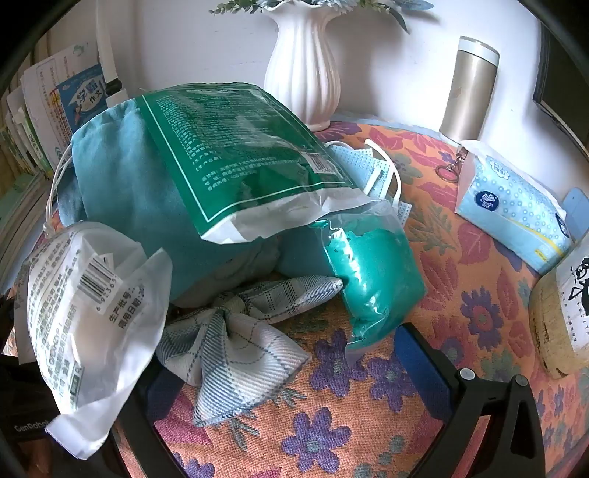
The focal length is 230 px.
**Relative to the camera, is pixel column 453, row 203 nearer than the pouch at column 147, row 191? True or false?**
false

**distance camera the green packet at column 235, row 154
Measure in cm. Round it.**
roughly 8 cm

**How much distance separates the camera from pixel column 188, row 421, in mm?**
roughly 81 mm

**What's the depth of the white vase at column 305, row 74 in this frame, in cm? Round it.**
roughly 18 cm

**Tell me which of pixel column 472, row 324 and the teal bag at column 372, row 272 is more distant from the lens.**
pixel column 472, row 324

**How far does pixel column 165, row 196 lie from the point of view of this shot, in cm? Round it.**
roughly 7 cm

